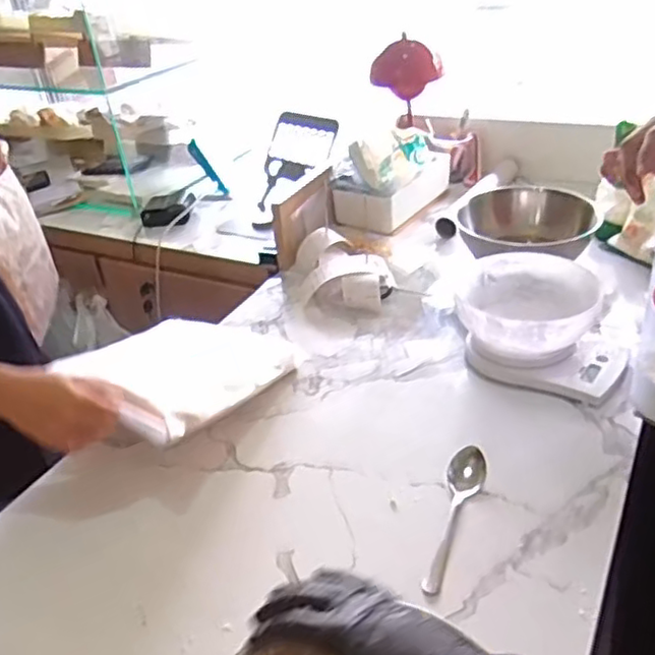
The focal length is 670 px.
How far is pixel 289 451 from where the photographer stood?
77.5cm

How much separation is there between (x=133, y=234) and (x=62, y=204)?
0.770 ft

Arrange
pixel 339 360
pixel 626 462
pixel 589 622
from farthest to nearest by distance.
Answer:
pixel 339 360, pixel 626 462, pixel 589 622

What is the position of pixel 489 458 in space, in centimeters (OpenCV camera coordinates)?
(17.7, 14.2, 73.5)

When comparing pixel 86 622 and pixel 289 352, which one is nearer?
pixel 86 622

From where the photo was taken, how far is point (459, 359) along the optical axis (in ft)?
2.916

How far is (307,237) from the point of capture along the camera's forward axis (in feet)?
3.649

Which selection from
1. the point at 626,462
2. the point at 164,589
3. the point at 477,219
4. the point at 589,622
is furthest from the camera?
the point at 477,219

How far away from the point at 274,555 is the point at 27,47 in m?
1.324

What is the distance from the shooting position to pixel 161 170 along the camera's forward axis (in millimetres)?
1499

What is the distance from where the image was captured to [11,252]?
1039 millimetres

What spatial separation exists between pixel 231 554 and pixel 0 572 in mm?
229

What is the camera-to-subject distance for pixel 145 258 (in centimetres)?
126.7

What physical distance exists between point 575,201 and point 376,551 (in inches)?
25.93

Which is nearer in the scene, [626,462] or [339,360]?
[626,462]

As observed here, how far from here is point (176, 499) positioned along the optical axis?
2.431 ft

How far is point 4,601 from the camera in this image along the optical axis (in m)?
0.634

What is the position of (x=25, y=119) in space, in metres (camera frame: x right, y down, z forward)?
(-0.667, -0.460, 1.492)

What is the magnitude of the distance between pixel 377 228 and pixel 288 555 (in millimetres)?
677

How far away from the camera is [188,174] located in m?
1.494

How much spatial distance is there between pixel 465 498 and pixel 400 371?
23.0 cm

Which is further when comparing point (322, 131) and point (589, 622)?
point (322, 131)

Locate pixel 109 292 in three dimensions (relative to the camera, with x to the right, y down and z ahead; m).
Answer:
(-0.450, -0.072, 1.392)
